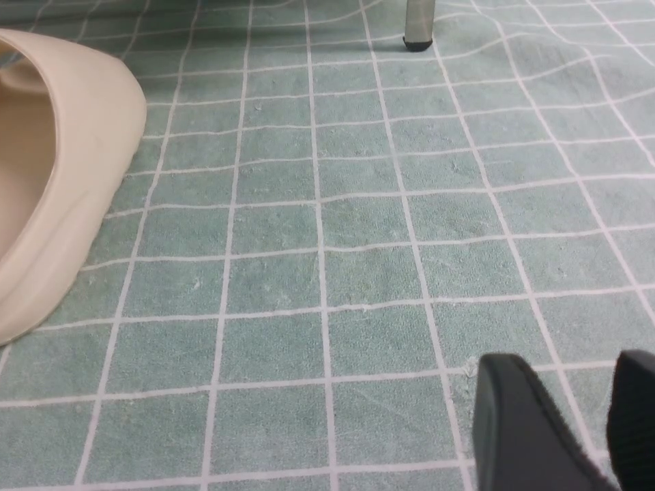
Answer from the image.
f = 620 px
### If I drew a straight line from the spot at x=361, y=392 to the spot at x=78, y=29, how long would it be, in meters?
Roughly 0.493 m.

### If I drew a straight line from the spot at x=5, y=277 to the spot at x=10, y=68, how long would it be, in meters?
Roughly 0.188 m.

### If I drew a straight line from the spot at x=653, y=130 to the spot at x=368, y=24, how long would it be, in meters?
Roughly 0.251 m.

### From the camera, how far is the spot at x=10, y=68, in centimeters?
Roughly 39.6 cm.

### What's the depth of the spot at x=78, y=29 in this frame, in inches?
Roughly 23.3 in.

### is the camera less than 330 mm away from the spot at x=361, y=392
Yes.

